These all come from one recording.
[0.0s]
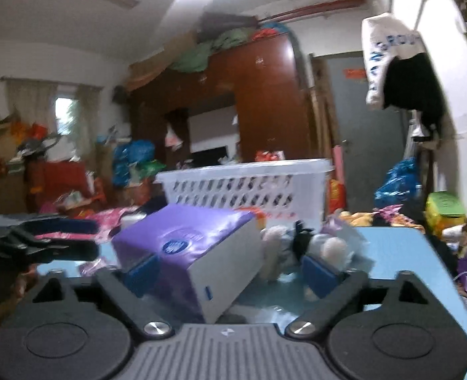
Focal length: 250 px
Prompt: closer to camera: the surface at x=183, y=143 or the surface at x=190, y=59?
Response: the surface at x=190, y=59

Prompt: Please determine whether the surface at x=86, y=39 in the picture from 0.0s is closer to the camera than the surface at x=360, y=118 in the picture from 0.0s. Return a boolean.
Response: false

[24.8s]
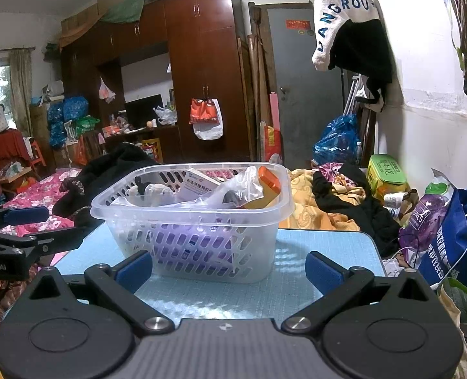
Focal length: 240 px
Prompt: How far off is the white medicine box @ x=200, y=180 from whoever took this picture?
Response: roughly 0.42 meters

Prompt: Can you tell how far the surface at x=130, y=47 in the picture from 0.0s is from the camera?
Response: roughly 3.52 meters

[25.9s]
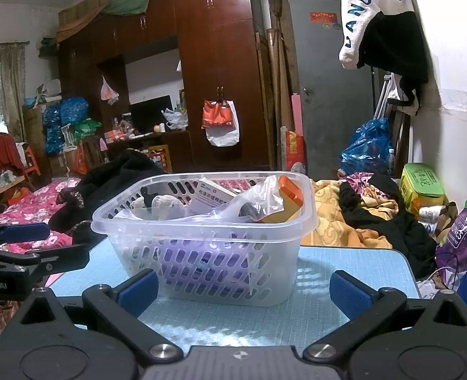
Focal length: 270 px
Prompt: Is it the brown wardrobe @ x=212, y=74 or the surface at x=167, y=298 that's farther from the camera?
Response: the brown wardrobe @ x=212, y=74

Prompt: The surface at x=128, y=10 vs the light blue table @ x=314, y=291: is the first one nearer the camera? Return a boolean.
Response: false

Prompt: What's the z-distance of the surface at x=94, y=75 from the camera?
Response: roughly 2.82 meters

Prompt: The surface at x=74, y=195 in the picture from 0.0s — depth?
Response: roughly 2.64 meters

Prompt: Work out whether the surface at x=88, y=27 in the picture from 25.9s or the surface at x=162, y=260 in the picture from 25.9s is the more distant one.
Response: the surface at x=88, y=27 in the picture from 25.9s

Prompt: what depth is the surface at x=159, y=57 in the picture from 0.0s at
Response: roughly 3.29 meters

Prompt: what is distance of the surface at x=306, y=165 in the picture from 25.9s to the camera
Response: roughly 2.73 meters

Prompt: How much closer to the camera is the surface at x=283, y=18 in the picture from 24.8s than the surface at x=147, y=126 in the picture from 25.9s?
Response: 0.87 meters

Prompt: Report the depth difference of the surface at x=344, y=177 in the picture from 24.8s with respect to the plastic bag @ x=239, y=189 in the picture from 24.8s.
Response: roughly 0.86 meters

